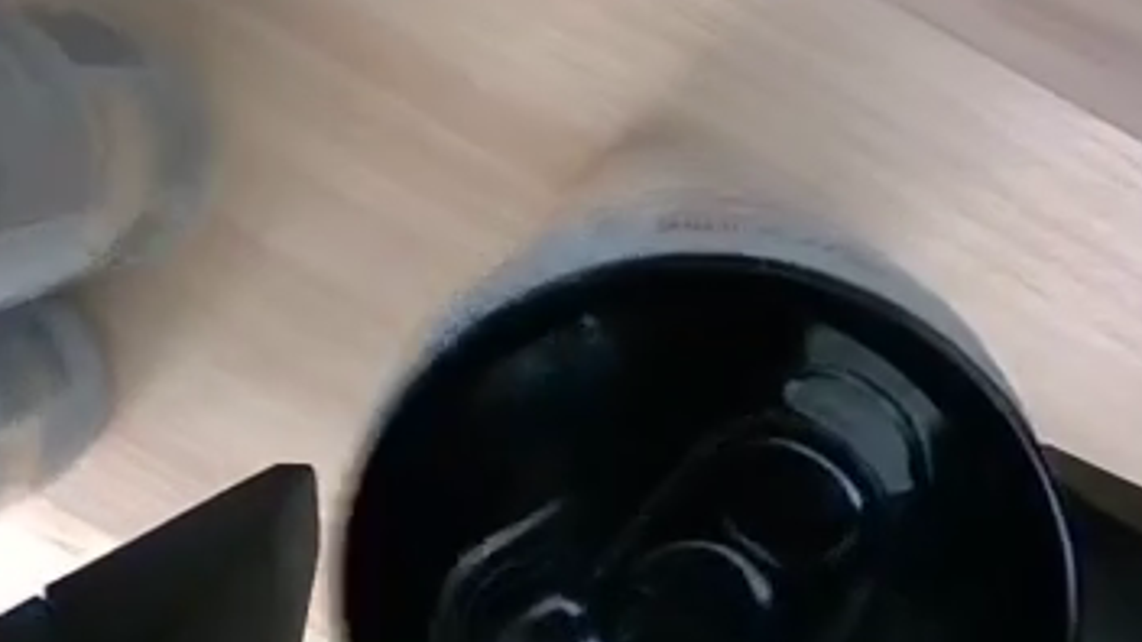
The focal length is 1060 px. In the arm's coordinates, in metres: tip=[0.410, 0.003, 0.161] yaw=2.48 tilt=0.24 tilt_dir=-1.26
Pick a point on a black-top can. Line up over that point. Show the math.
Black-top can: at (712, 569)
Going straight down, the gripper lands at: (638, 512)
Offset right in the image ≈ 0.009 m
Offset up in the image ≈ 0.005 m, after correcting for the viewing angle (in raw pixels, the point is below the landing spot)
Image right, in the arm's axes = (cos(yaw), sin(yaw)) = (cos(2.48), sin(2.48)) = (-0.789, 0.614)
Image up, in the arm's axes = (-sin(yaw), cos(yaw)) = (-0.614, -0.789)
Move = offset right × image right + offset up × image up = 0.009 × (-0.789, 0.614) + 0.005 × (-0.614, -0.789) = (-0.010, 0.002) m
New position = tip + move = (0.410, 0.003) + (-0.010, 0.002) = (0.400, 0.005) m
Distance to move = √((-0.010)² + 0.002²) = 0.010 m
Lined up before the move (within 0.02 m)? 0.010 < 0.02, so yes
